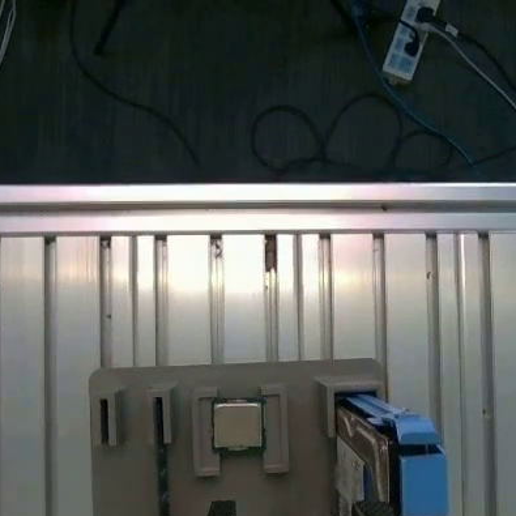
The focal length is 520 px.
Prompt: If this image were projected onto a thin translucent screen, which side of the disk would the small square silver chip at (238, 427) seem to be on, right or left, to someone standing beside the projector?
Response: Left.

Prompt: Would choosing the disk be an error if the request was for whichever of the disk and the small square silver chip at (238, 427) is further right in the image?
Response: No.

